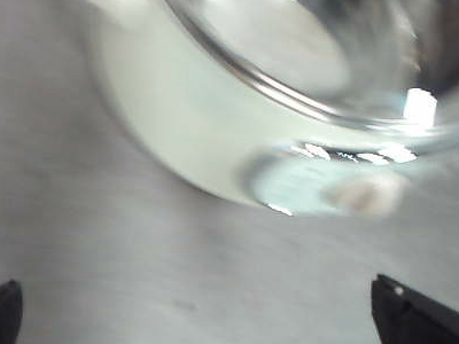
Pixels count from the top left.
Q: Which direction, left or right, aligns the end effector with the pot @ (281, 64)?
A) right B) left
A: A)
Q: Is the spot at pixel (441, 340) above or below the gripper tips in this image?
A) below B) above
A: A)
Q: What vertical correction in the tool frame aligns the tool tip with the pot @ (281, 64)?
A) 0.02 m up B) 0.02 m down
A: A)
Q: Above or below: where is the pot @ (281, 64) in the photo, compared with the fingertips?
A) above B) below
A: A)
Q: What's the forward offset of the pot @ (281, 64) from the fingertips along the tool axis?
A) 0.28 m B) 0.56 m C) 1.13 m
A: A)
